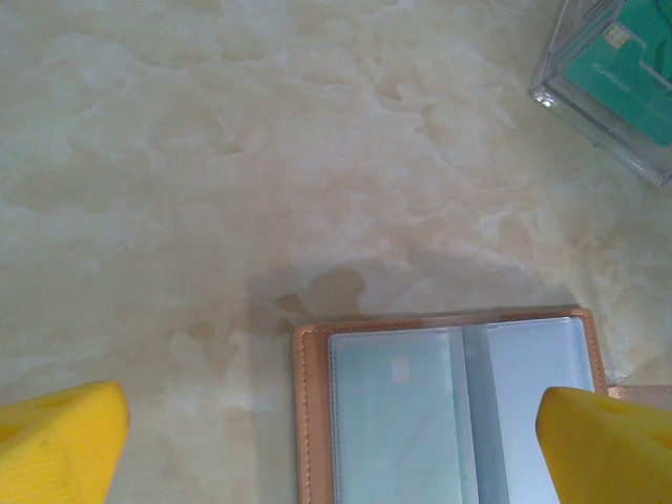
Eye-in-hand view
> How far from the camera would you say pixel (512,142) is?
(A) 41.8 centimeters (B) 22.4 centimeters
B
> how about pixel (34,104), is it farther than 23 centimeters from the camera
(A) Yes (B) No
B
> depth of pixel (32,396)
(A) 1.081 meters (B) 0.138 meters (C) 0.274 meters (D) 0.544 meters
B
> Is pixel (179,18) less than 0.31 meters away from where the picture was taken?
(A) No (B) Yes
B
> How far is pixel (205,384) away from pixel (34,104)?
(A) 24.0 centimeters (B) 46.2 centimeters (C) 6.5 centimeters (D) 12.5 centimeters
D
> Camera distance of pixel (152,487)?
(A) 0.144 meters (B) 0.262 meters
A
